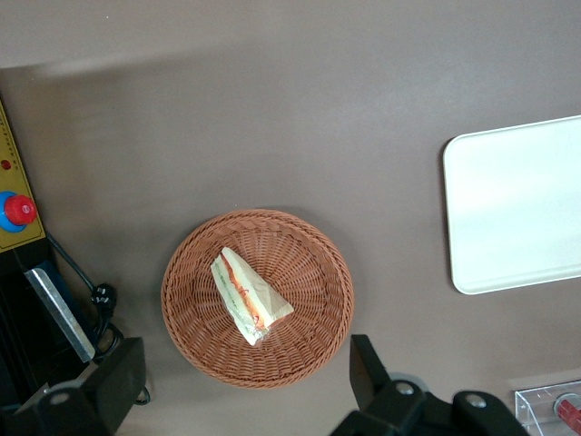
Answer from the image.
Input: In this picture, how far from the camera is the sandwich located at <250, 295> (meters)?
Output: 0.488 meters.
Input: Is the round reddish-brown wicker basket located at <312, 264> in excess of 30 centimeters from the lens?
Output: Yes.
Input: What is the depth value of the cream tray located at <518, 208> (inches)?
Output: 22.4 inches.
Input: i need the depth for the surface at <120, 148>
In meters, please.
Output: 0.540 meters.
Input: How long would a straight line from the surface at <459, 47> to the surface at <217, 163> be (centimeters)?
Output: 40.5 centimeters.
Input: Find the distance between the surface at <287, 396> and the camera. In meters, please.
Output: 0.633 meters.
